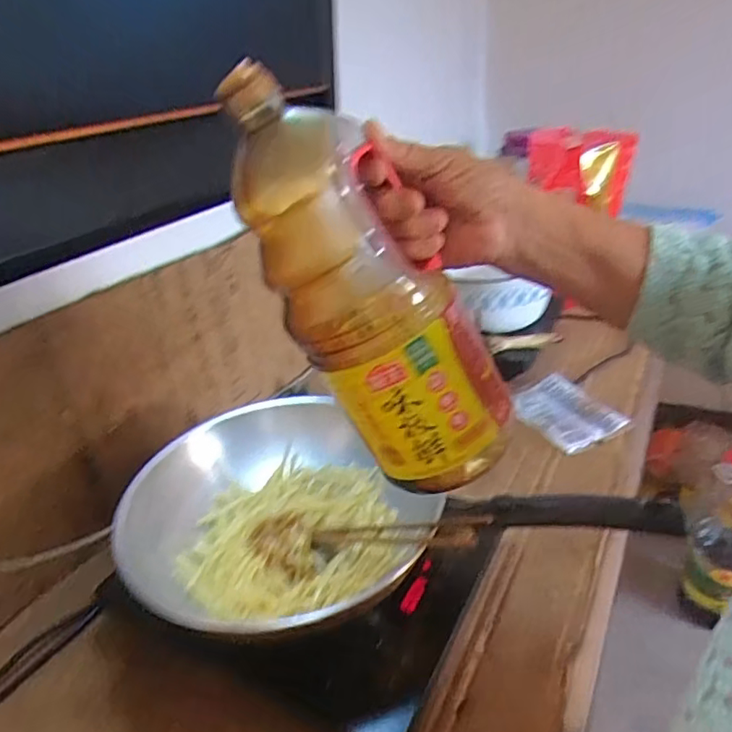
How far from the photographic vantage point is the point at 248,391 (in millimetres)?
982

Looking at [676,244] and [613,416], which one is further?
[613,416]

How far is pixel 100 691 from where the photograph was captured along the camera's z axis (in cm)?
55.7

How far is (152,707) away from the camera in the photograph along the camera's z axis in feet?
1.753

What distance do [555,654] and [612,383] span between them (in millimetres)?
531

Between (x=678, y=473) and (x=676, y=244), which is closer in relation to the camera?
(x=676, y=244)

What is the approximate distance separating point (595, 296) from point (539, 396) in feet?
1.775

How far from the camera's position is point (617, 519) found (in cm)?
46.3

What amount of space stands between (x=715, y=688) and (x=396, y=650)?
12.24 inches

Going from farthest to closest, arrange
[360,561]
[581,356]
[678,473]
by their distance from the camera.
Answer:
[678,473], [581,356], [360,561]

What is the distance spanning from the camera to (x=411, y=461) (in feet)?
1.292

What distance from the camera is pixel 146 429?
79.7 cm

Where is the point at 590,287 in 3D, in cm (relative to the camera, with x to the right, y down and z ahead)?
(15.5, -5.4, 39.9)

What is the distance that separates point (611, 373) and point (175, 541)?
729 millimetres

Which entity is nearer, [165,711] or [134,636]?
[165,711]

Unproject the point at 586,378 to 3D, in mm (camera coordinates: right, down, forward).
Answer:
(367, 21, 960)

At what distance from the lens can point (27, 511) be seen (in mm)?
653

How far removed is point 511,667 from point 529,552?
13.7cm

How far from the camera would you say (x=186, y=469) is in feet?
2.163

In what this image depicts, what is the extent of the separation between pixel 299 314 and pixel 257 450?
38.3 cm

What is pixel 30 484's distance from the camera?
0.659 metres

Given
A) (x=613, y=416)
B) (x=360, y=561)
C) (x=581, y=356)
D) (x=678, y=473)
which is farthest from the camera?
(x=678, y=473)

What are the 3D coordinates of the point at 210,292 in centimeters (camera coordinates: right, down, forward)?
(-23.4, -11.0, 86.8)
